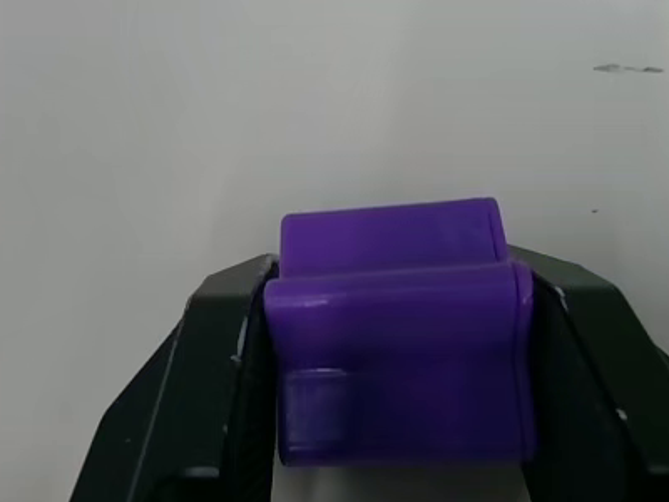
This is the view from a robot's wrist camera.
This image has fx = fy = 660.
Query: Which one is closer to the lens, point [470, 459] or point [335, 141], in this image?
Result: Point [470, 459]
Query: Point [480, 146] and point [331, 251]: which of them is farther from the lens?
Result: Point [480, 146]
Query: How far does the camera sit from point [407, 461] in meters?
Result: 0.078 m
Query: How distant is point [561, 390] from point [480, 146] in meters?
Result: 0.055 m
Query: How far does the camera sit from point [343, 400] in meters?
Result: 0.079 m
